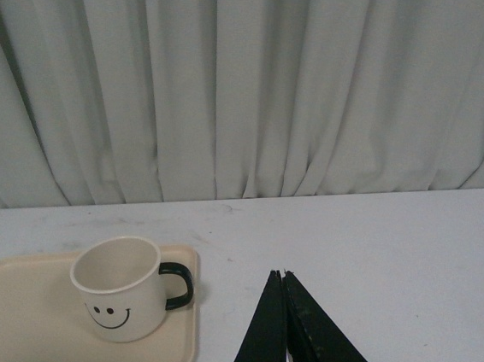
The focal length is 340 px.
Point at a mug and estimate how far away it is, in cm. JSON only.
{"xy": [116, 274], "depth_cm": 42.3}
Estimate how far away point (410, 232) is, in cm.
55.0
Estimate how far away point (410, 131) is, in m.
0.572
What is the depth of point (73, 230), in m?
0.570
